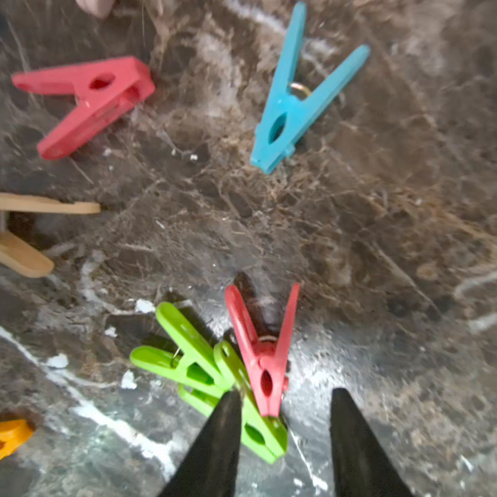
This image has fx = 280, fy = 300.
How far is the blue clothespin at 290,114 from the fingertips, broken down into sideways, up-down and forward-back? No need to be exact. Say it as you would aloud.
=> Right: zero centimetres, then up: eight centimetres, then forward: five centimetres.
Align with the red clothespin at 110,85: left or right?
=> Left.
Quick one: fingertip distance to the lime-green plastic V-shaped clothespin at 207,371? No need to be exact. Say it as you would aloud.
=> Five centimetres.
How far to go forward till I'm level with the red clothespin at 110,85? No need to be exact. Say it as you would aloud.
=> Six centimetres.
